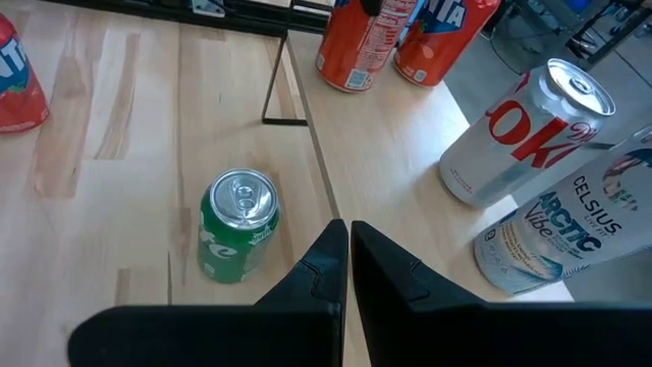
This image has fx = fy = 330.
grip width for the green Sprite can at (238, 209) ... 5.8 centimetres
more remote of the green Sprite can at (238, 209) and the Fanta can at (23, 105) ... the Fanta can
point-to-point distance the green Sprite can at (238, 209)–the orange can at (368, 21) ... 18.3 centimetres
